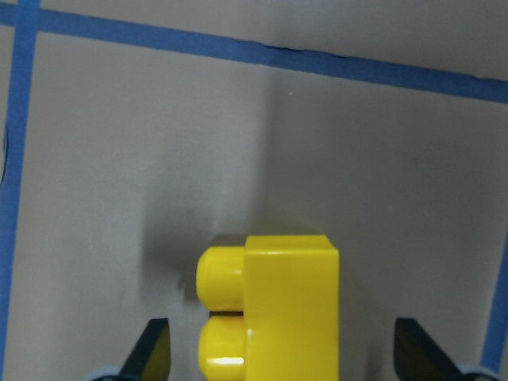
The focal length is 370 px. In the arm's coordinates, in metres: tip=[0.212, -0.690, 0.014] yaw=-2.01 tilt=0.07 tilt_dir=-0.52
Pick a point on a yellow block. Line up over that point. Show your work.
Yellow block: at (279, 279)
Spot straight below the gripper: (284, 323)
Gap right in the image ~ -0.003 m
Gap up in the image ~ 0.023 m
Image right, in the arm's axes = (cos(yaw), sin(yaw)) = (cos(-2.01), sin(-2.01)) = (-0.425, -0.905)
Image up, in the arm's axes = (-sin(yaw), cos(yaw)) = (0.905, -0.425)
Move = gap right * image right + gap up * image up = -0.003 * (-0.425, -0.905) + 0.023 * (0.905, -0.425) = (0.022, -0.007) m
New position = tip + move = (0.212, -0.690) + (0.022, -0.007) = (0.234, -0.697) m
Distance to move = sqrt(0.022**2 + (-0.007)**2) = 0.023 m
Lined up to begin with (within 0.02 m)? 0.023 >= 0.02, so no
